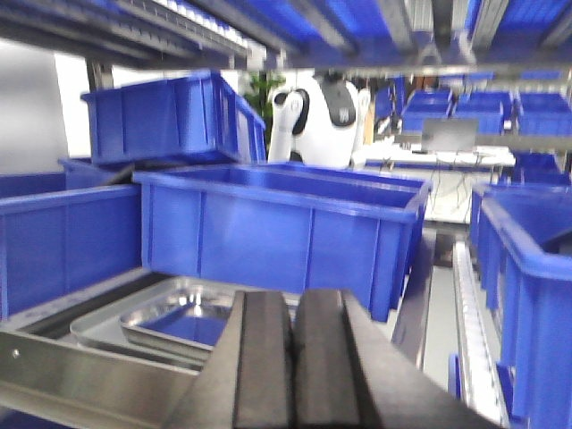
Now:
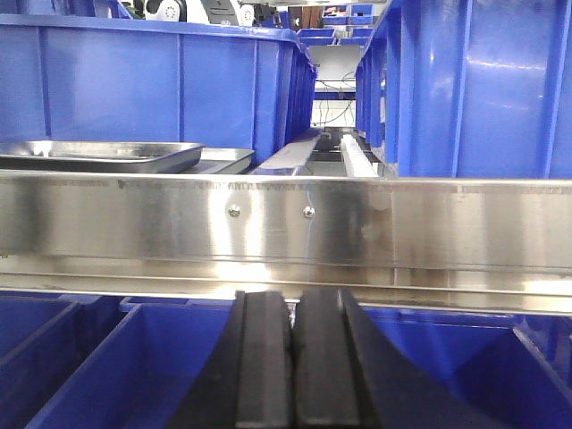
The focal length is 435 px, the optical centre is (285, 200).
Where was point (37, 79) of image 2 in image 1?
[195, 230]
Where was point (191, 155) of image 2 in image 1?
hidden
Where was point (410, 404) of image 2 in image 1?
on the gripper
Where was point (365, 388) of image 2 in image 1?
on the gripper
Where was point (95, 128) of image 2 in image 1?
[235, 272]
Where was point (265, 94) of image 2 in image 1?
[384, 262]
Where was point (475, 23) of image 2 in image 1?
out of view
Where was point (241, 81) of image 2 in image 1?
[363, 249]
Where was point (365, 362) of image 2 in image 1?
on the gripper
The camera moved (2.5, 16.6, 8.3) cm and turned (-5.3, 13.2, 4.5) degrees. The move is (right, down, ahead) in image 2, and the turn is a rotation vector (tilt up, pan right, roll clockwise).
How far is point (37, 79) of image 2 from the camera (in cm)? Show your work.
Match in image 1: (195, 230)
Lens distortion: small
Without the rotation = (195, 230) rotated by (5.3, -13.2, -4.5) degrees = (85, 202)
Shift in y = 202 - 79 = 123 px
Pixels from centre = 202 - 200 = 2 px
Depth = (focal length · move down - pixels from centre · move ahead) / shift = (435 · 16.6 - 2 · 8.3) / 123 = (7221 - 16.6) / 123 = 7204.4 / 123 = 58.6 cm
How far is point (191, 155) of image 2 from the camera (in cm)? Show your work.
Match in image 1: hidden, so can't triangulate
Depth by eye ≈ 44.0 cm
